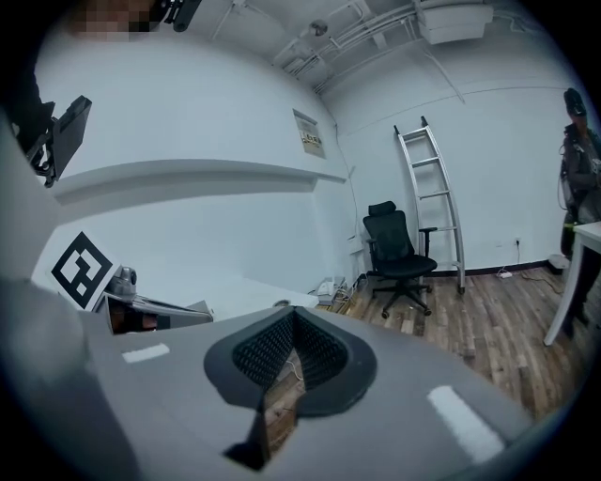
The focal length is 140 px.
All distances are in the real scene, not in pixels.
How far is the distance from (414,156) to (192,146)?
218.3 cm

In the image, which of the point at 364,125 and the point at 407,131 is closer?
the point at 407,131

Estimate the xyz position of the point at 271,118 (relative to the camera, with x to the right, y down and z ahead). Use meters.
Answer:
(-0.229, -1.032, 1.019)

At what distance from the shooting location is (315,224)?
1541mm

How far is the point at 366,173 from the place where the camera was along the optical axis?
1.761 m

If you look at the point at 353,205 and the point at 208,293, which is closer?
the point at 208,293

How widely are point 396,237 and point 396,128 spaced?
135.9 cm

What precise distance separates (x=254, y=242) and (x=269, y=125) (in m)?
0.978

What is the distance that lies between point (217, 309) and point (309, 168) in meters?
1.327

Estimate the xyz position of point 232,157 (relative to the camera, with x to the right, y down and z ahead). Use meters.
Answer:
(-0.403, -0.489, 0.760)

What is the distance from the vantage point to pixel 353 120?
1676mm

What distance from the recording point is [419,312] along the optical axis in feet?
3.369

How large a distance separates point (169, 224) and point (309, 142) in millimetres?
1504

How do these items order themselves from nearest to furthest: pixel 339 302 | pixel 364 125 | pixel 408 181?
pixel 339 302, pixel 408 181, pixel 364 125

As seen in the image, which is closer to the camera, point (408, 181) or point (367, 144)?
point (408, 181)

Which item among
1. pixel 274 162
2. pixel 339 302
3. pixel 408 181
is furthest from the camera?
pixel 408 181

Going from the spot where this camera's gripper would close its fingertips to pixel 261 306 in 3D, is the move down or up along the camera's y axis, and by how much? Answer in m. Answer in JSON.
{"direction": "down", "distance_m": 0.212}

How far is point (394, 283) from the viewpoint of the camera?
1.639 m

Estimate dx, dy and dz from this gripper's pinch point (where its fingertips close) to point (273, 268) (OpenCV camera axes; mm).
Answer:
(-185, 193, 988)

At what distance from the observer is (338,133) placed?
1.872 meters

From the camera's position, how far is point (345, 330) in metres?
0.074

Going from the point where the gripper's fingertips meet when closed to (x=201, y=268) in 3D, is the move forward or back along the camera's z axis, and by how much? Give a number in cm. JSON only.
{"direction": "forward", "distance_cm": 62.0}

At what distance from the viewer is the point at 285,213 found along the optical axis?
1.250m

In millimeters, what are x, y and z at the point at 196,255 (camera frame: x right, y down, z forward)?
(-585, 104, 716)

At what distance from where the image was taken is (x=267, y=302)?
52.2cm

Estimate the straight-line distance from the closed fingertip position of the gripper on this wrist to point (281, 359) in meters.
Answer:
0.043

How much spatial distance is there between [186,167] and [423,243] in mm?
2291
